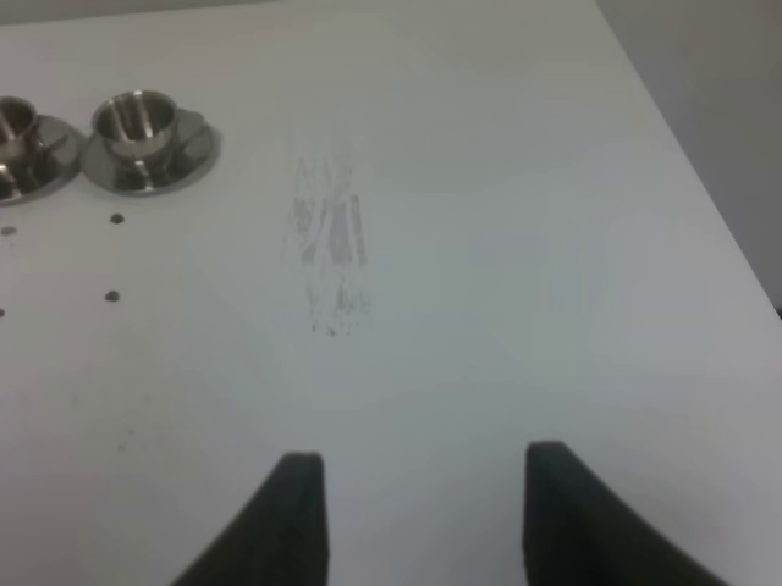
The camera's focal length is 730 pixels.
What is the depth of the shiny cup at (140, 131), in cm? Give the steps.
Real size ≈ 5.6 cm
Opposite edges: (94, 131), (175, 131)
Size in the image = 175 - 94 = 81 px
Depth = focal length × real size / size in the image = 730 × 5.6 / 81 = 50.5 cm
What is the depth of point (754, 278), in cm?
46.3
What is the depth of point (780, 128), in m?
0.674
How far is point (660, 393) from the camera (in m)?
0.410
